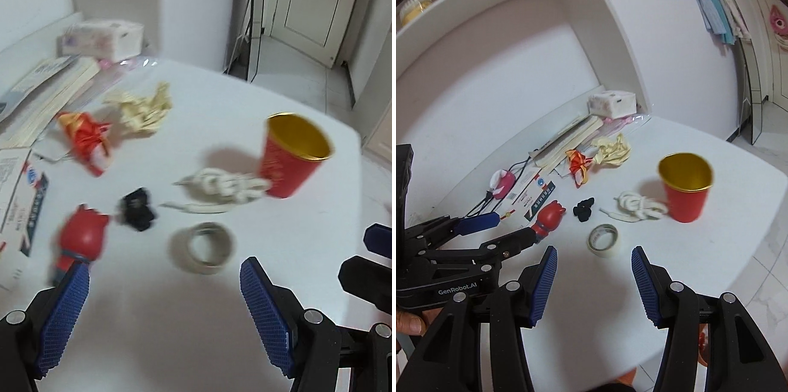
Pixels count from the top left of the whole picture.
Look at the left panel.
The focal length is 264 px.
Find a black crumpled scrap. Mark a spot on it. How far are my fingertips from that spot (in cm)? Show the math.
Where the fingertips would meet: pixel (161, 269), depth ≈ 13.1 cm
Black crumpled scrap: pixel (137, 209), depth ≈ 26.6 cm
Forward = object depth - fingertip depth = 26.6 - 13.1 = 13.5 cm
Right of the fingertips ≈ -2.4 cm
Down from the fingertips ≈ -2.6 cm
Distance = sqrt(forward^2 + right^2 + down^2) = sqrt(13.5^2 + (-2.4)^2 + (-2.6)^2) = 14.0 cm
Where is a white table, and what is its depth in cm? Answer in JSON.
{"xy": [313, 216], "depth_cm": 27.3}
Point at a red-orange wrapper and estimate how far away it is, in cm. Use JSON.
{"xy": [87, 138], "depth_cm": 29.5}
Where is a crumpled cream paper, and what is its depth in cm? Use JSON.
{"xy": [144, 106], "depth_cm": 31.5}
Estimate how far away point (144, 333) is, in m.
0.21
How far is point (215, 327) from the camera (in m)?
0.21
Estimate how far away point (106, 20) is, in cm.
39.3
